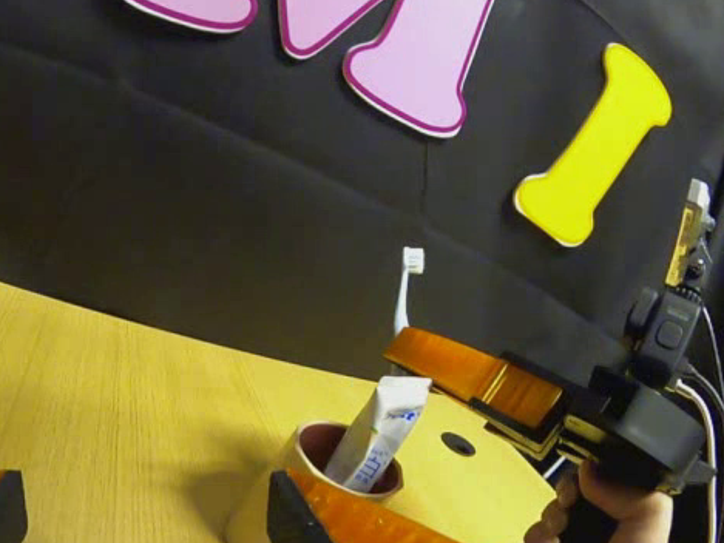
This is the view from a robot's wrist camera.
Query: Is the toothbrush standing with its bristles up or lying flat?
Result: The toothbrush is upright, with its bristle end at the top.
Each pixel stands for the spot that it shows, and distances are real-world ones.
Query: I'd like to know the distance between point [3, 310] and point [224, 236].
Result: 0.226 m.
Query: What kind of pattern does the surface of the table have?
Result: The table has a light, yellowish wood-grain pattern.
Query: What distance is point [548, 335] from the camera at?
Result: 0.750 m.
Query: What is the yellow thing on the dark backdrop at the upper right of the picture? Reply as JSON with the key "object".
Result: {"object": "a cut-out letter I"}
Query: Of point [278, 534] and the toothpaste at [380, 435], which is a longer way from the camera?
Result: The toothpaste at [380, 435].
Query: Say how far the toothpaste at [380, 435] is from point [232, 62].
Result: 0.339 m.
